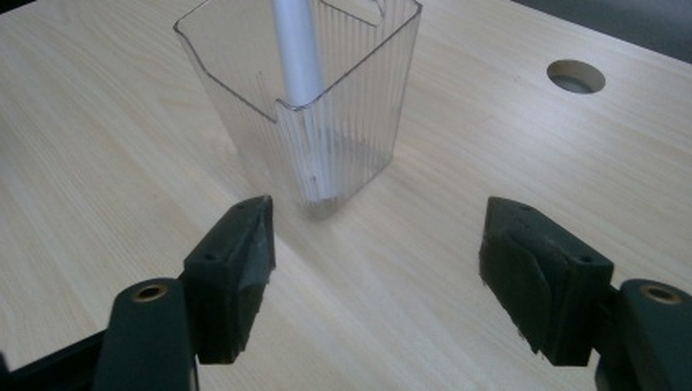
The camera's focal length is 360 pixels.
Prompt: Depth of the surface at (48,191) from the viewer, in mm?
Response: 269

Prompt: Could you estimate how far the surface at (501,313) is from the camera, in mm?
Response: 208

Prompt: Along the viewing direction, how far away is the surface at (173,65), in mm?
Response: 351

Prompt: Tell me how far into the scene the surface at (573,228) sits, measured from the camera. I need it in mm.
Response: 237

